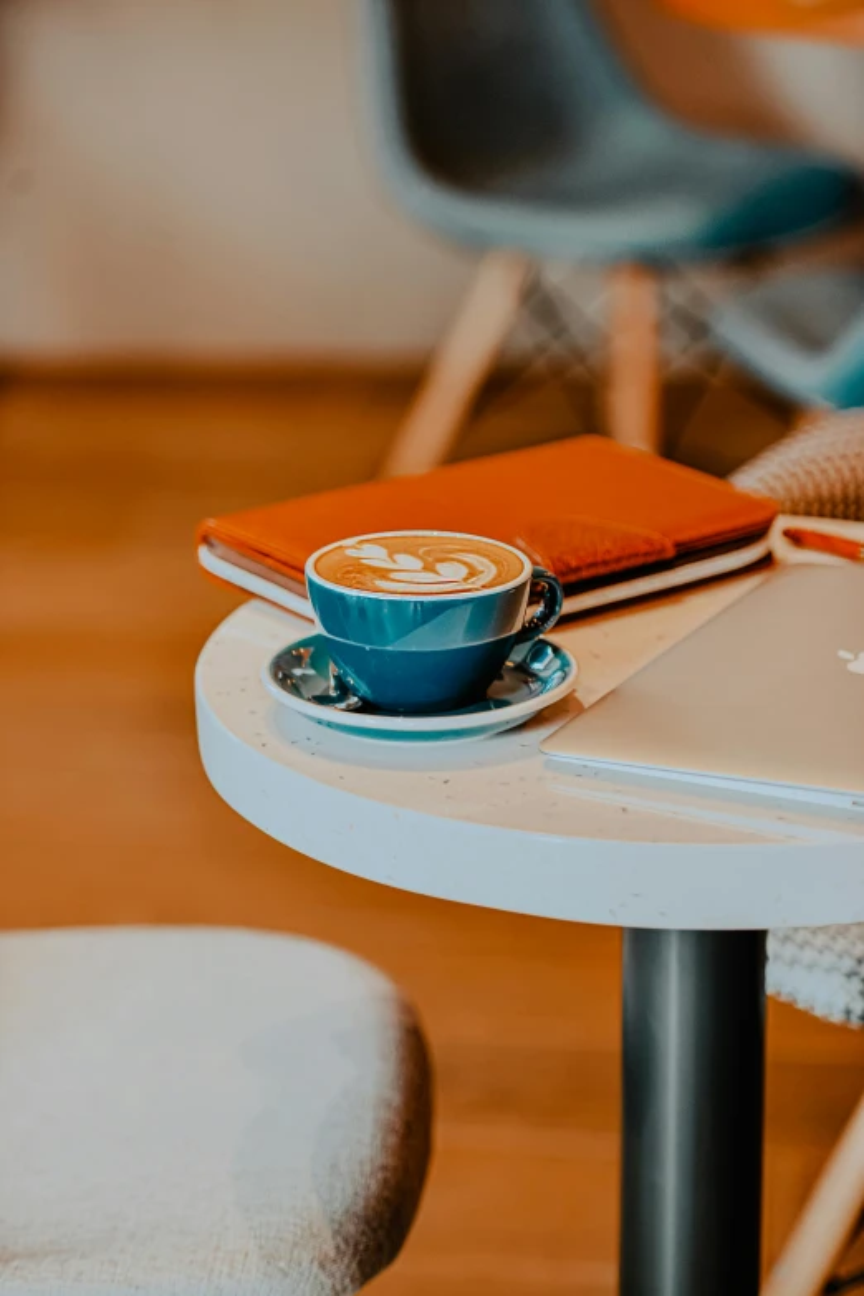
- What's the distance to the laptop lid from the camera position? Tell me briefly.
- About 1.100 meters from the camera.
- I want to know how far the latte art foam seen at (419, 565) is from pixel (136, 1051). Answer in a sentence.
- That's roughly 0.305 meters.
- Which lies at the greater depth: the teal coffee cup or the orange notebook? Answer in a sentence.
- The orange notebook is the more distant one.
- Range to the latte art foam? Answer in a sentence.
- That's 1.112 meters.
